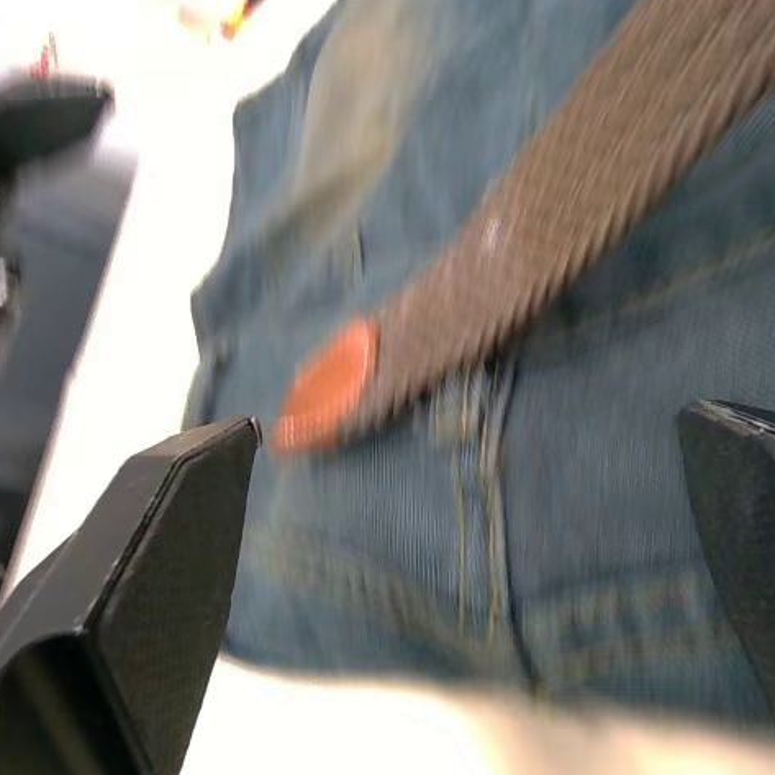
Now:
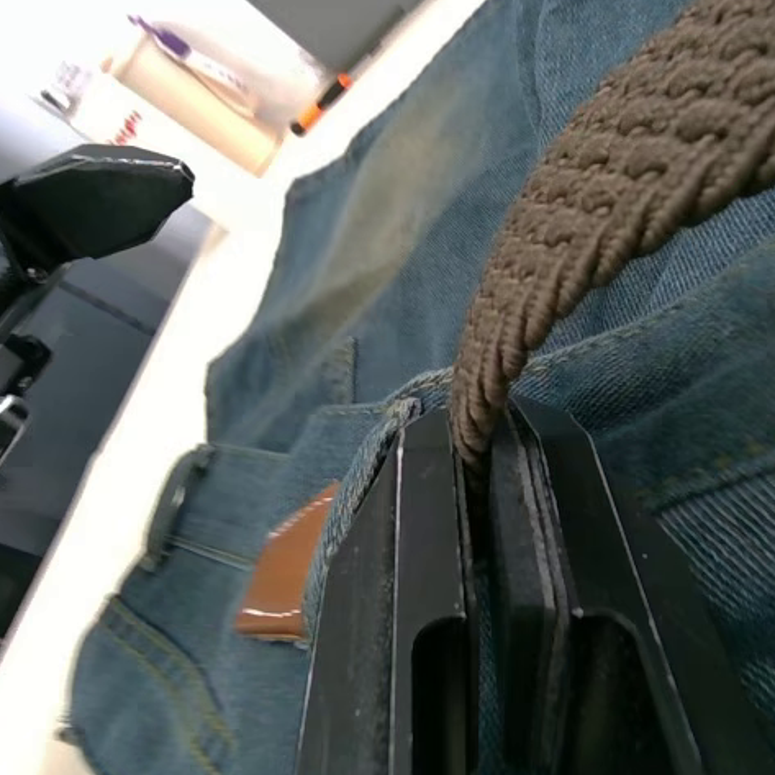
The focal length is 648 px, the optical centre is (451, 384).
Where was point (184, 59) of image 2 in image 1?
out of view
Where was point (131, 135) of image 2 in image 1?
[52, 56]
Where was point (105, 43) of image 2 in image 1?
out of view
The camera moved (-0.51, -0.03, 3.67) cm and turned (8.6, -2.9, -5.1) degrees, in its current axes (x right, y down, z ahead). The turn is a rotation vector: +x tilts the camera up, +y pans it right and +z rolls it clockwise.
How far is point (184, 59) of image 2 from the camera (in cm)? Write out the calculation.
Match in image 1: out of view, so can't triangulate
Depth by eye: about 75.7 cm
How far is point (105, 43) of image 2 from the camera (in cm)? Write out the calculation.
Match in image 1: out of view, so can't triangulate
Depth by eye: about 74.2 cm
